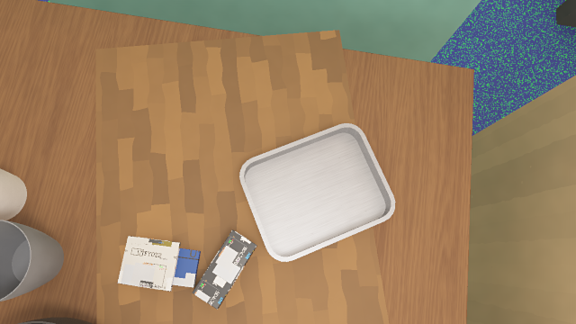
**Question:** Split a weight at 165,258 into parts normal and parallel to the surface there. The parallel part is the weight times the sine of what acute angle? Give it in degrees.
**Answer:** Approximately 12°.

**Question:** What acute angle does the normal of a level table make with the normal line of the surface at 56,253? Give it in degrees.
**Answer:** Approximately 79°.

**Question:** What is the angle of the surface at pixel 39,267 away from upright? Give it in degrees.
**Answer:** Approximately 4°.

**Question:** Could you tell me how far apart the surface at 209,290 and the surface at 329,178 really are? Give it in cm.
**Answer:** Approximately 23.1 cm.

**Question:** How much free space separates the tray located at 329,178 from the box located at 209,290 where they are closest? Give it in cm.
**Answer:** Approximately 1.0 cm.

